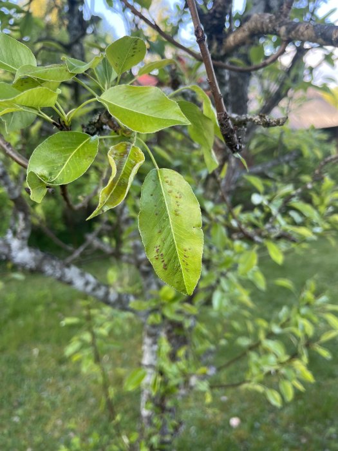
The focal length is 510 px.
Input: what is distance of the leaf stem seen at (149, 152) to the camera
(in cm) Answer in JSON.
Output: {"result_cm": 26.2}
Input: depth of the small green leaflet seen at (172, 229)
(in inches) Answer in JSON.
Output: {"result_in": 10.1}
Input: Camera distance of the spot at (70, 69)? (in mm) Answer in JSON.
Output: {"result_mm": 257}
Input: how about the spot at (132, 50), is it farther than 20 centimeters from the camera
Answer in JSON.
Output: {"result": true}
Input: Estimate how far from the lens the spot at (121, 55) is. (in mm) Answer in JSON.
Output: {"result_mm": 297}
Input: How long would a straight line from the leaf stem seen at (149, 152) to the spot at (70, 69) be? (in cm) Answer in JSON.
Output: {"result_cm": 5.7}
